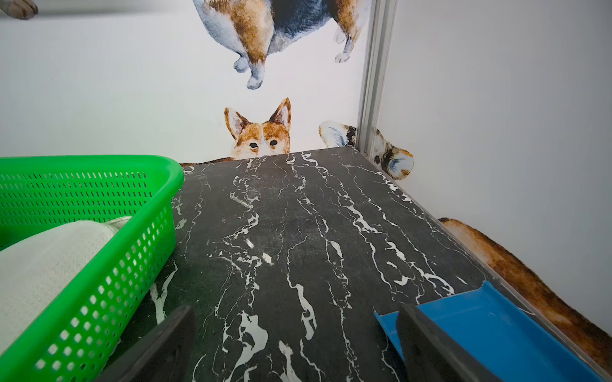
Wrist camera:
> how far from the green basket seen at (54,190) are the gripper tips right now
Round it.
37 cm.
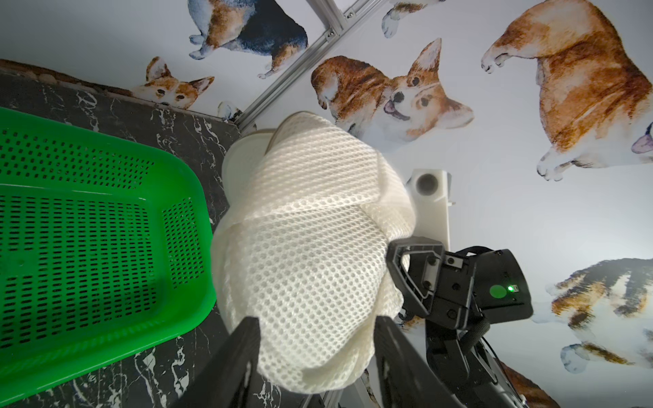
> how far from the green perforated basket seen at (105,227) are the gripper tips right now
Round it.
42 cm.
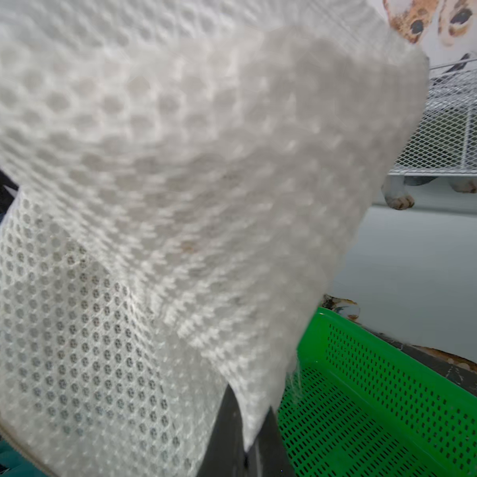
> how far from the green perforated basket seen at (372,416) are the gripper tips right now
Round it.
42 cm.
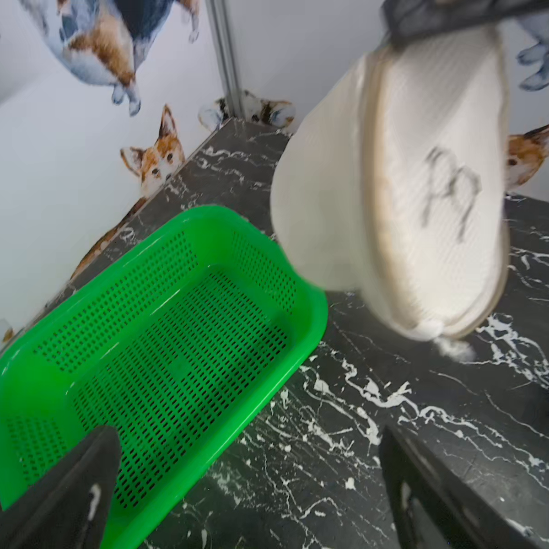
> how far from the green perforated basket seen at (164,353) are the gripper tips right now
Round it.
38 cm.
